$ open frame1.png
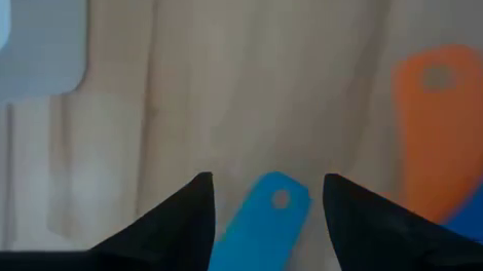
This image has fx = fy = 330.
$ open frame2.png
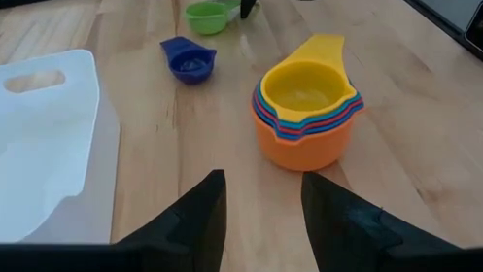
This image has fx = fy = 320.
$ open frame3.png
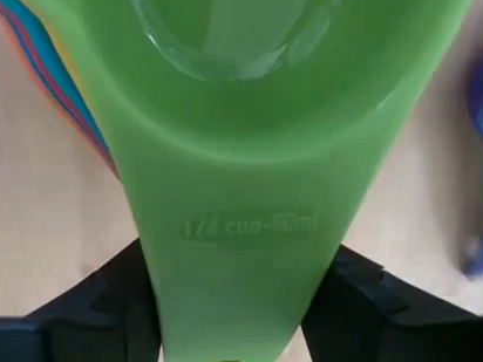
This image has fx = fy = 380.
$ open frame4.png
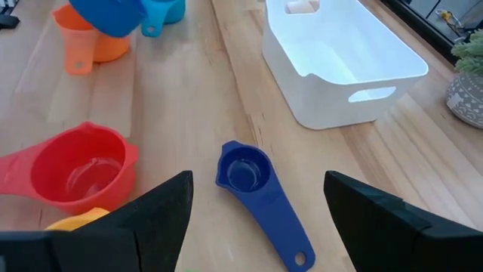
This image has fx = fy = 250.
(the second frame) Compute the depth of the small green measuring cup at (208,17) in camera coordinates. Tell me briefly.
41.7 cm.
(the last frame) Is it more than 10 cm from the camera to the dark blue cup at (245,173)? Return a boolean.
true
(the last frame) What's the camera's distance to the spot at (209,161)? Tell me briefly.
About 26.9 cm.
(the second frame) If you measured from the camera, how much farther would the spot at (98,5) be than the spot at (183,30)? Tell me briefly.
Something like 10.7 cm.
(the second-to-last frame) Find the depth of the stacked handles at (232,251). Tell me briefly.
The camera is 6.6 cm from the stacked handles at (232,251).
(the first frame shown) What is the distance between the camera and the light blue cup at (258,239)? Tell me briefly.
Looks like 16.3 cm.
